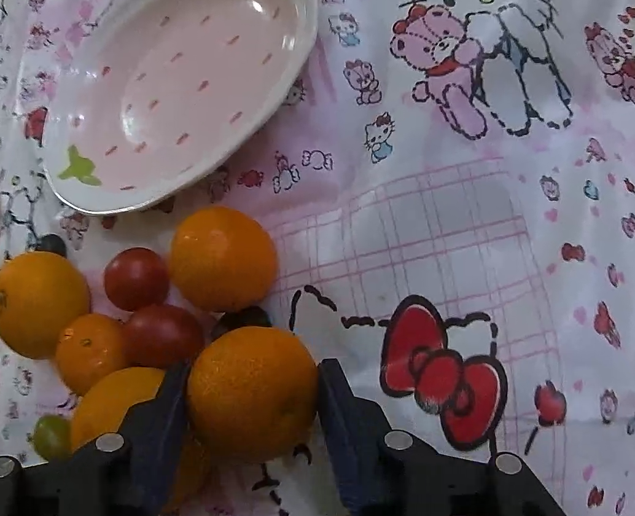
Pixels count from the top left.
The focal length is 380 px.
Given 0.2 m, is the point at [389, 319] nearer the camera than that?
Yep

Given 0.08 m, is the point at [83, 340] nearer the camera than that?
Nope

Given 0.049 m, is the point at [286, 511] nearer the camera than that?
Nope

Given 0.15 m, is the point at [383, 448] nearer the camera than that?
Yep

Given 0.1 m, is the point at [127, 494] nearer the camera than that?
Yep

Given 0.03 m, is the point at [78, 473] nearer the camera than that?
Nope

